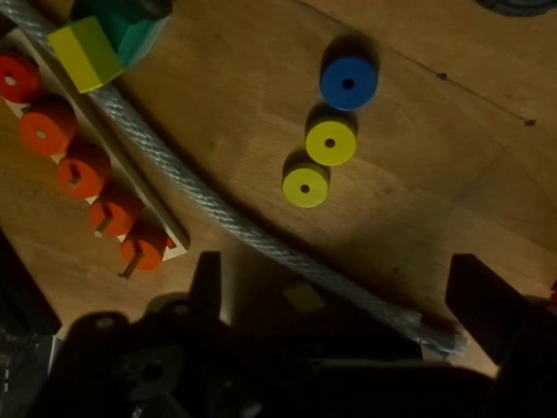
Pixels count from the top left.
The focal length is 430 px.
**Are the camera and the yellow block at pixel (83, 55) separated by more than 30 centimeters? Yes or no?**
no

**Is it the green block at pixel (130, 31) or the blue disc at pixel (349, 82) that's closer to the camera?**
Looks like the green block.

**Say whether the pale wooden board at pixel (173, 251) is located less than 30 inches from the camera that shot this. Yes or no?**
yes

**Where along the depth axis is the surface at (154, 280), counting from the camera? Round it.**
0.42 meters from the camera.

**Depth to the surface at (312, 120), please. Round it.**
That's 0.31 meters.

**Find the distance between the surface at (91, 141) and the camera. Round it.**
It's about 0.33 meters away.

